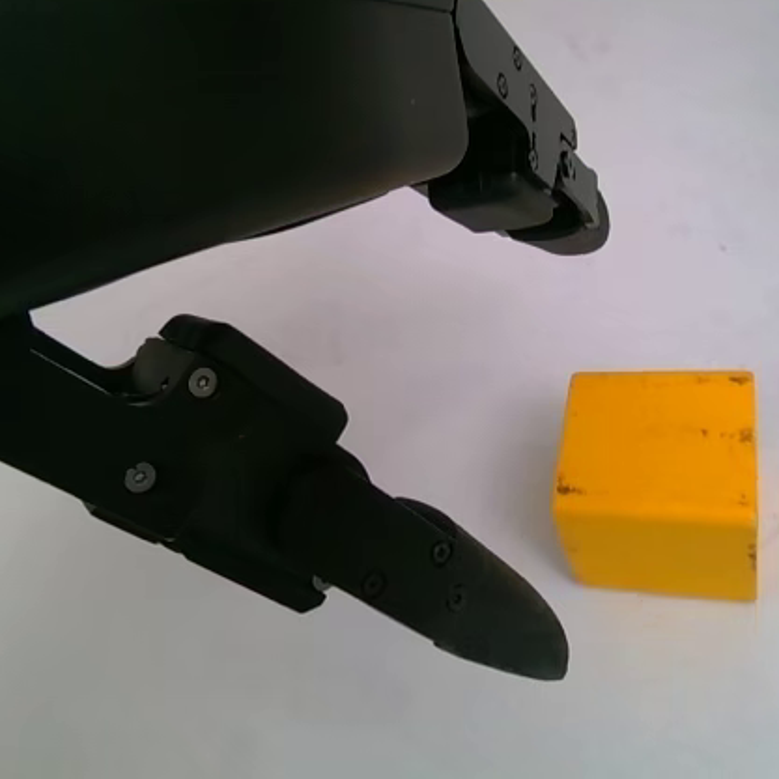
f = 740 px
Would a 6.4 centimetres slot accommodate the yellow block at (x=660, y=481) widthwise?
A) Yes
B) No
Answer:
A
